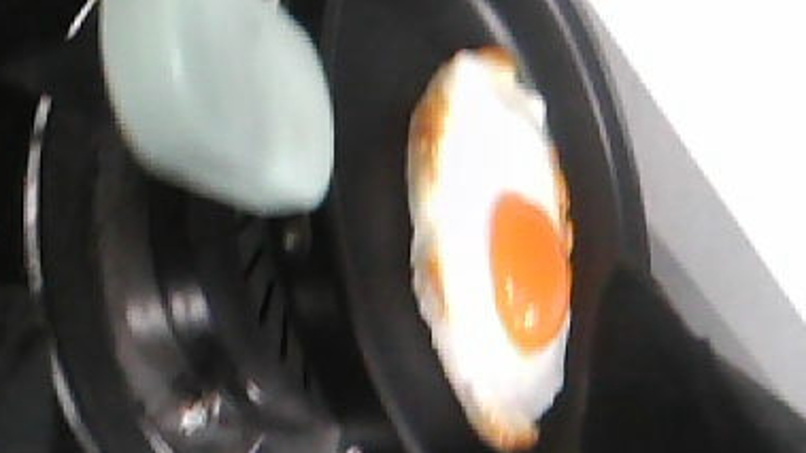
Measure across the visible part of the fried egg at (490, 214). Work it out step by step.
Real span: about 11.5 cm
Endpoints: (481, 49), (503, 449)
Span in the image = sqrt((503 - 481)^2 + (449 - 49)^2) = 401 px
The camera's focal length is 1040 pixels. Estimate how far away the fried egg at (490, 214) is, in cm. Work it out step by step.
Distance from the camera = focal length * real span / span in the image = 1040 * 11.5 / 401 = 29.8 cm
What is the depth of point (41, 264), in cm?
24.3
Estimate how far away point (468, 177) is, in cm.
28.2
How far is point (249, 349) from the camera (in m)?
0.264
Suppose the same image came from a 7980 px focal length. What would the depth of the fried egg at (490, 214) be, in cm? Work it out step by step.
Distance from the camera = focal length * real span / span in the image = 7980 * 11.5 / 401 = 228.9 cm
